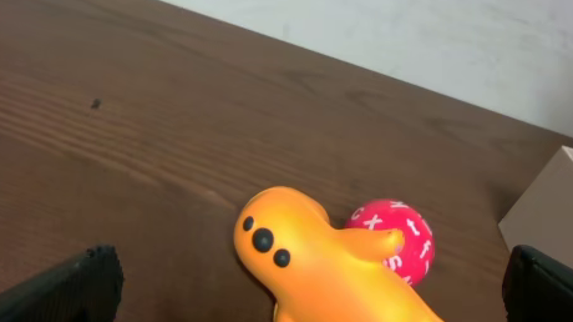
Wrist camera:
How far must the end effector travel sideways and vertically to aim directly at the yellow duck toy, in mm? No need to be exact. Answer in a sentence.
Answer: Go 23 mm right and 110 mm down.
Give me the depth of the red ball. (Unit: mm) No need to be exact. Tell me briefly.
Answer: Depth: 276 mm.
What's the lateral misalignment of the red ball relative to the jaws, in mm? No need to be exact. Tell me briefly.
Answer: 54 mm right to line up with the red ball.
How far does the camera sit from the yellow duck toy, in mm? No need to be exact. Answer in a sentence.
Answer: It's roughly 216 mm from the lens.
